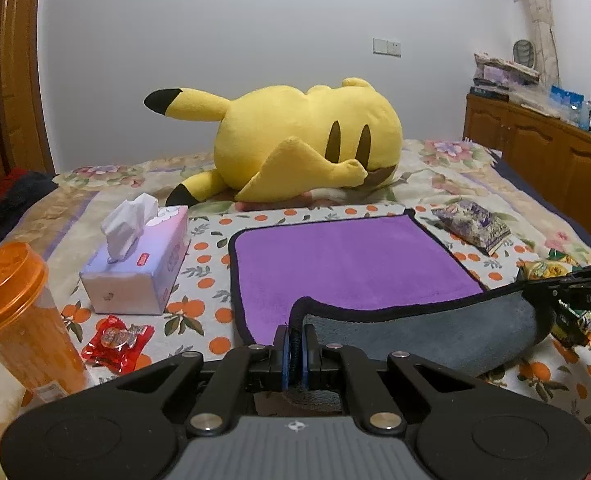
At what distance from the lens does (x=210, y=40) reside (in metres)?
1.250

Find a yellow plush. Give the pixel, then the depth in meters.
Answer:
(295, 142), 0.452 meters

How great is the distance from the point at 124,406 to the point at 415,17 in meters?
1.951

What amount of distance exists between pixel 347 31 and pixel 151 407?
173.9cm

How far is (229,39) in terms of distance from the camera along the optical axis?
1.265 m

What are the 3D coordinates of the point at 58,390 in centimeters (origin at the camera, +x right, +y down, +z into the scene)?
(-18.2, 11.0, 15.5)

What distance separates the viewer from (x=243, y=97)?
541 millimetres

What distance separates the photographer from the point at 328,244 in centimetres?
40.0

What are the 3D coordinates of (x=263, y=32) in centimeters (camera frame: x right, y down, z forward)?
(-16.3, -106.0, 127.4)

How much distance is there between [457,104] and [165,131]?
1.736m

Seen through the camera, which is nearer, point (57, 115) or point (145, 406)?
point (145, 406)

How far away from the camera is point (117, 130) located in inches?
54.13

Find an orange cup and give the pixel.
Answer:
(14,314)

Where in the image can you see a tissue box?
[140,265]

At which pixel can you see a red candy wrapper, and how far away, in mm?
[117,340], 233 mm

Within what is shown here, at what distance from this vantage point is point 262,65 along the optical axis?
1365 mm

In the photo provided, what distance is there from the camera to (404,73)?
1.471 metres

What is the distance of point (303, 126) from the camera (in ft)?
1.736

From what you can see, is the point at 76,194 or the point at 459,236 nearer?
the point at 459,236

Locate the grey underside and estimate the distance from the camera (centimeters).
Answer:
(429,338), 19.9 centimeters

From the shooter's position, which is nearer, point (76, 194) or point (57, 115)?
point (76, 194)

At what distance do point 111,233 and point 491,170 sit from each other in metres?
0.993

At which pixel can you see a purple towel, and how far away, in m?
(347, 260), 0.369 m
